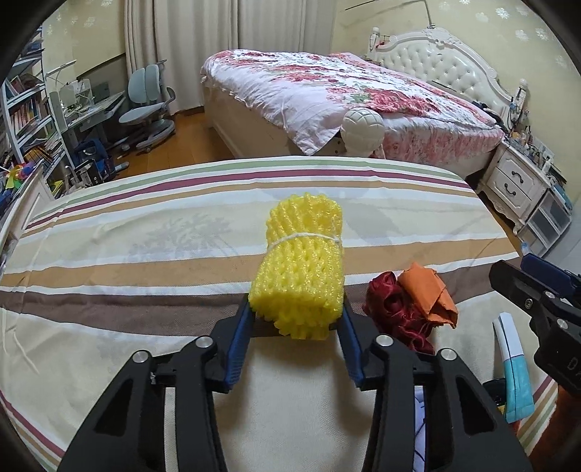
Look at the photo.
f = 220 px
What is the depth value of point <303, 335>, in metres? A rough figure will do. 0.11
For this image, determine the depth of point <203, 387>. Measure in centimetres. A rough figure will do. 5
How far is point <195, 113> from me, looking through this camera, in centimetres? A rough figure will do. 212
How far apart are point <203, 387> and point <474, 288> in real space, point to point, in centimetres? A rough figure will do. 21
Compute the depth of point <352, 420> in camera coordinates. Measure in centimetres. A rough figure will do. 9
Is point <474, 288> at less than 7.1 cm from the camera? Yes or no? No
